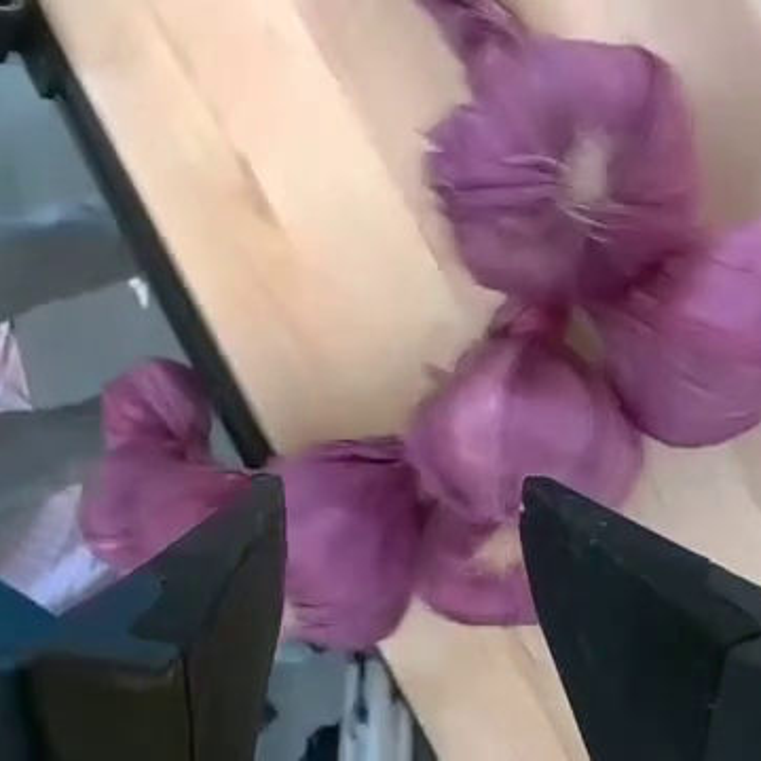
Input: How far should you strafe to line up with the purple onion at (525, 423)?
A: 2.2 centimeters left
B: 2.2 centimeters right
Output: B
Input: What's the approach-axis offset to the purple onion at (525, 423) from the fingertips?
A: 1.9 centimeters
B: 3.3 centimeters
Output: A
Input: by how far is the purple onion at (525, 423) above or below the gripper axis in the wrist cam image
Output: 0.5 centimeters up.
